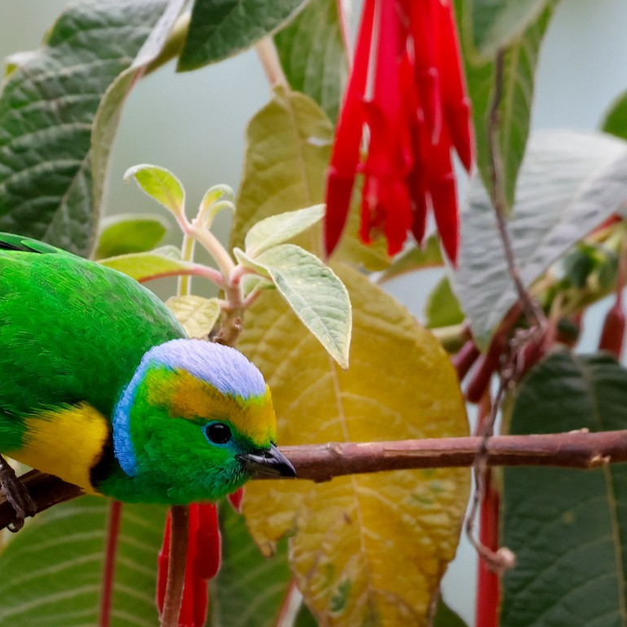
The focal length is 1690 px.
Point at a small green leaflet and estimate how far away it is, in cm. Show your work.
Pixel: (309, 295)
Edges: (270, 250), (350, 348)
Span in the image = √((350 − 270)² + (348 − 250)²) = 127 px
True span ≈ 2.5 cm
Depth = focal length × true span ÷ span in the image = 1690 × 2.5 ÷ 127 = 33.3 cm
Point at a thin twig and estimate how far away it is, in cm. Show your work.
Pixel: (501, 198)
Edges: (498, 53), (529, 324)
Span in the image = √((529 − 498)² + (324 − 53)²) = 273 px
True span ≈ 6.0 cm
Depth = focal length × true span ÷ span in the image = 1690 × 6.0 ÷ 273 = 37.1 cm
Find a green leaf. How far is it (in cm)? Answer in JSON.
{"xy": [66, 618], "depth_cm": 44.7}
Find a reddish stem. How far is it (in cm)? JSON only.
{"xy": [169, 613], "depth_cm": 33.0}
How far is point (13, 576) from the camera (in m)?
0.447
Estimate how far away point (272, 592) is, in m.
0.458
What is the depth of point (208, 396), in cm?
36.5
